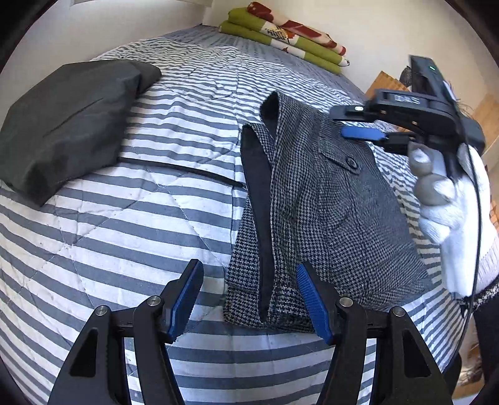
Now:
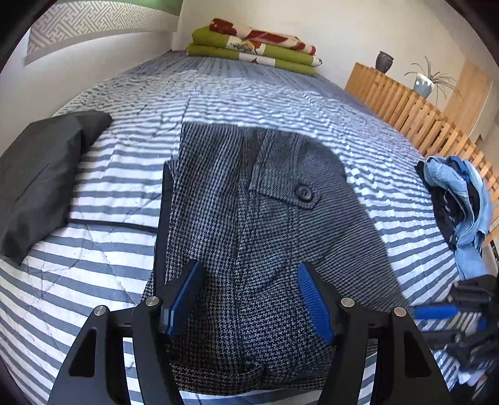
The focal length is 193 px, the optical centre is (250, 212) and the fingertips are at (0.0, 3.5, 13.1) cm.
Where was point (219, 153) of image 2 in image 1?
[302, 120]
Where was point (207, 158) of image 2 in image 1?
[296, 121]
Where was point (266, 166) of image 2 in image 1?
[325, 139]
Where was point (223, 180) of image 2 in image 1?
[305, 139]
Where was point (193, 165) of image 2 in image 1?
[288, 123]
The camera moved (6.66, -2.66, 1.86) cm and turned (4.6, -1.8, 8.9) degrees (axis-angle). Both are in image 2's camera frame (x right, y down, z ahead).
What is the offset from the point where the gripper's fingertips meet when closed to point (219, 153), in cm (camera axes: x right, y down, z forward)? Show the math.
Match in image 1: (302, 120)
Lens distortion: too large to triangulate
Depth by eye ≈ 16.1 cm
Right of the camera ≈ -2.7 cm
Down from the camera ≈ -5.1 cm
Offset = (right, down, depth) − fingertips = (-2.7, -5.1, 16.1) − (0.0, 3.5, 13.1) = (-2.7, -8.6, 3.0) cm
Would closing now pinch that exact spot? no
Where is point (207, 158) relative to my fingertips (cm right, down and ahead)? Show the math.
Match in image 1: (296, 121)
Lens distortion: noticeable, but triangulation still works here
Without the rotation = (296, 121) rotated by (-4.6, 1.8, -8.9) degrees = (288, 132)
Parallax in x = 288 − 207 = 81 px
Pixels from centre = 288 − 250 = 38 px
Depth = (focal length × move right − pixels from centre × move ahead) ÷ parallax = (193 × 6.66 − 38 × 1.86) ÷ 81 = (1285.38 − 70.68) ÷ 81 = 1214.7 ÷ 81 = 15.0 cm
Right of the camera ≈ -3.5 cm
Down from the camera ≈ -4.4 cm
Offset = (right, down, depth) − fingertips = (-3.5, -4.4, 15.0) − (0.0, 3.5, 13.1) = (-3.5, -7.9, 1.9) cm
Would closing now pinch that exact spot? no
